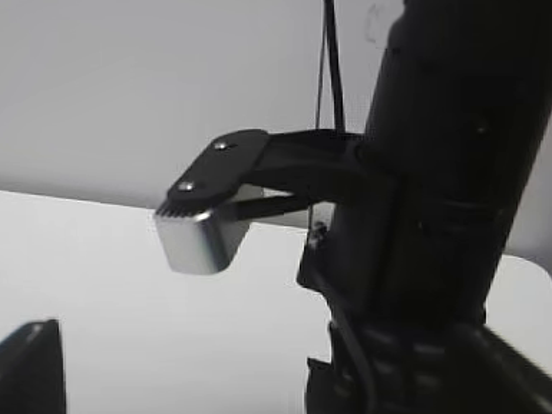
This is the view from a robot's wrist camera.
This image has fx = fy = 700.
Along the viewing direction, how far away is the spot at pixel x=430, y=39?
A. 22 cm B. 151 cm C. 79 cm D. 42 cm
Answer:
A.
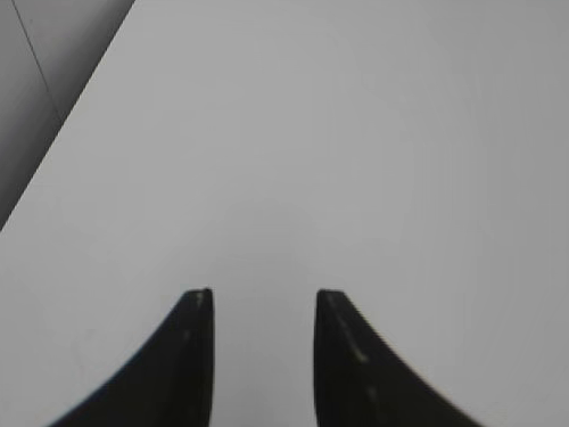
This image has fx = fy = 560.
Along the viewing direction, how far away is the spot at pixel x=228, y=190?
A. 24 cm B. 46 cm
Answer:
B.
